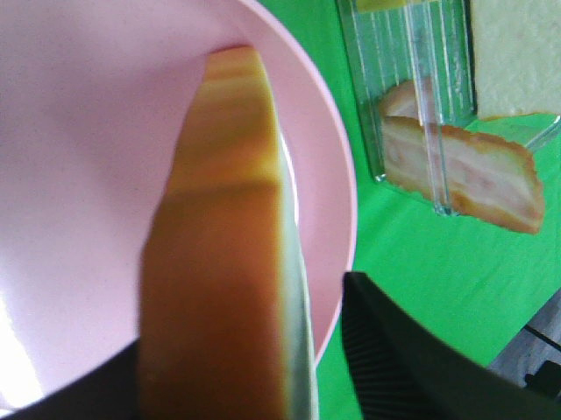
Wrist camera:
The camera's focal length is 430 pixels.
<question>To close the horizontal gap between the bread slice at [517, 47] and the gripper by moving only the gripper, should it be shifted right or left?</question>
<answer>right</answer>
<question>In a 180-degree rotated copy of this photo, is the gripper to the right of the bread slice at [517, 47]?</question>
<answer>yes</answer>
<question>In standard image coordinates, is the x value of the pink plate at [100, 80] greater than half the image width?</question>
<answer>no</answer>
